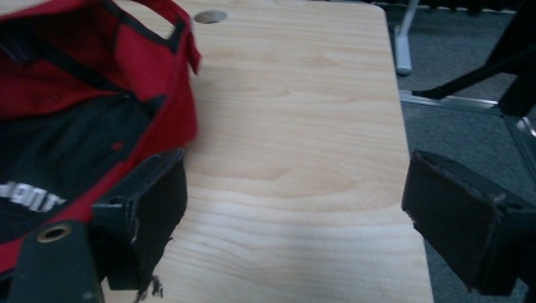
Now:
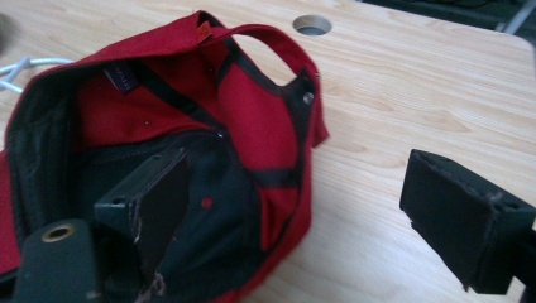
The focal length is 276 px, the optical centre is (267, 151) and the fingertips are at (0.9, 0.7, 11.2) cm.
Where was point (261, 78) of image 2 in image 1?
[147, 33]
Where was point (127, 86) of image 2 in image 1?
[25, 57]
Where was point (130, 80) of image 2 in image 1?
[28, 51]
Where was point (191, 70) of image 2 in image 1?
[89, 42]
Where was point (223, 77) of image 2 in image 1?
[116, 40]
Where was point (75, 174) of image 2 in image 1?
out of view
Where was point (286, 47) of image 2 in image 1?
[163, 5]
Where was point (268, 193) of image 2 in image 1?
[160, 112]
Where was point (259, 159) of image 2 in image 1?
[151, 90]
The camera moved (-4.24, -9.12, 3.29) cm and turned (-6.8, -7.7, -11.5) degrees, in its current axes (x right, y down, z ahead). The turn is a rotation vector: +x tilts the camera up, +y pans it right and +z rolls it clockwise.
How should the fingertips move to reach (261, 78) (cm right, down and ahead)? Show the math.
In image 1: (147, 33)
Lens distortion: small
Without the rotation = (147, 33) rotated by (6.8, 7.7, 11.5) degrees = (212, -21)
Parallax in y = -21 - 78 = -99 px
Pixels from centre = -21 - 151 = -172 px
Depth = (focal length · move down - pixels from centre · move ahead) / parallax = (276 · (-9.12) - (-172) · 3.29) / (-99) = (-2517.12 - (-565.88)) / (-99) = -1951.24 / (-99) = 19.7 cm
Right of the camera = (x - centre x) · depth / focal length = (261 - 267) · 19.7 / 276 = -0.4 cm
Down from the camera = (y - centre y) · depth / focal length = (78 - 151) · 19.7 / 276 = -5.2 cm
Offset = (right, down, depth) - fingertips = (-0.4, -5.2, 19.7) - (0.9, 0.7, 11.2) = (-1.3, -5.9, 8.5) cm
Would closing now pinch that exact spot? no
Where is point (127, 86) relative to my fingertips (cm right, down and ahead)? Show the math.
In image 1: (25, 57)
Lens distortion: small
Without the rotation = (25, 57) rotated by (6.8, 7.7, 11.5) degrees = (98, -12)
Parallax in y = -12 - 86 = -98 px
Pixels from centre = -12 - 151 = -163 px
Depth = (focal length · move down - pixels from centre · move ahead) / parallax = (276 · (-9.12) - (-163) · 3.29) / (-98) = (-2517.12 - (-536.27)) / (-98) = -1980.85 / (-98) = 20.2 cm
Right of the camera ≈ -10.4 cm
Down from the camera ≈ -4.8 cm
Offset = (right, down, depth) - fingertips = (-10.4, -4.8, 20.2) - (0.9, 0.7, 11.2) = (-11.3, -5.5, 9.0) cm
Would closing now pinch that exact spot? no
